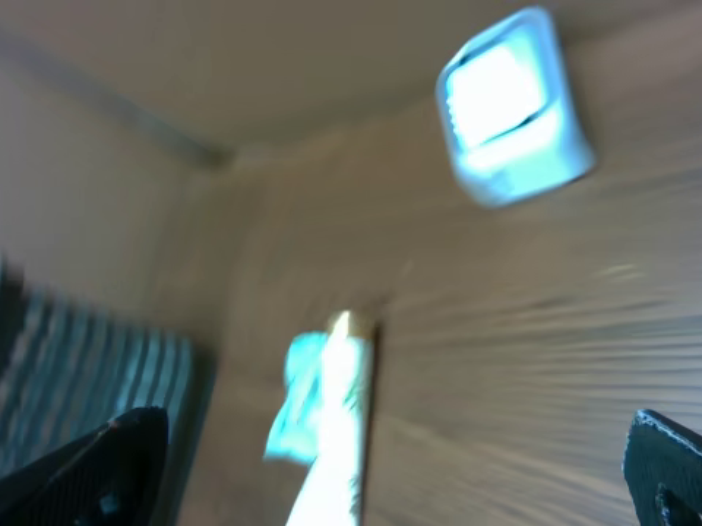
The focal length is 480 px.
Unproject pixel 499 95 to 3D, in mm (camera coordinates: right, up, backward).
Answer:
(120, 135, -371)

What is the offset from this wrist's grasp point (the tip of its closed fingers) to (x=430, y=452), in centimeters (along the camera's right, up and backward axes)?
(5.9, -12.4, -29.7)

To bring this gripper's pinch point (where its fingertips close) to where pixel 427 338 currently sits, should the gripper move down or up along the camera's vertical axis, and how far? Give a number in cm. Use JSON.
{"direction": "down", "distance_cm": 3.5}

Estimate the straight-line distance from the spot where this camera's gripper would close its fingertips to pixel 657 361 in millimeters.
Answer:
277

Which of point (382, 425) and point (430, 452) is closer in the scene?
point (430, 452)

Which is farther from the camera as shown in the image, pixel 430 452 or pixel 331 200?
pixel 331 200

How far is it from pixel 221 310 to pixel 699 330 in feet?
2.018

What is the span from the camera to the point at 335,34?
1.758 ft

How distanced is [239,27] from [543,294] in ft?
1.564

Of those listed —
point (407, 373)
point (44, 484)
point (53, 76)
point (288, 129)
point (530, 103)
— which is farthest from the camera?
point (53, 76)

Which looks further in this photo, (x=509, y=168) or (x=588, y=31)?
(x=588, y=31)

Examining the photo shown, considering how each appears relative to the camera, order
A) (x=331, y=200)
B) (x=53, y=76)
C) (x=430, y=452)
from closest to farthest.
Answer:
(x=430, y=452), (x=331, y=200), (x=53, y=76)

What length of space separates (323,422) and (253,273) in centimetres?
31.6

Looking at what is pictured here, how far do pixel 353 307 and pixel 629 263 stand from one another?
0.932ft

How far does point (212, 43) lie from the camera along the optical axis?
0.635m

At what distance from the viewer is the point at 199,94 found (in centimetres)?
78.5

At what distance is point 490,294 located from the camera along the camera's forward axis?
401 millimetres

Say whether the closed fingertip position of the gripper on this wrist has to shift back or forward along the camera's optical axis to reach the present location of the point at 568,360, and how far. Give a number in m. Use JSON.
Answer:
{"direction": "forward", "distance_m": 0.240}

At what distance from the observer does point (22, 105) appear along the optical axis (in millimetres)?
867

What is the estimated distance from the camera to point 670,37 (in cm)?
35.8

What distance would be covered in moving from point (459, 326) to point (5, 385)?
0.450 m

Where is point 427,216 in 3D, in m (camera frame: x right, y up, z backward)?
(0.080, 0.048, -0.487)

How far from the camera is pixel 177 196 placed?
3.437ft

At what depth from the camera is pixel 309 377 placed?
48.2cm

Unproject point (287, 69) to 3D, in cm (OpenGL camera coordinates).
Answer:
(-8.3, 25.6, -63.4)

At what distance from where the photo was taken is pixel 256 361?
620 mm

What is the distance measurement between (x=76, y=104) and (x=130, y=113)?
0.089 m
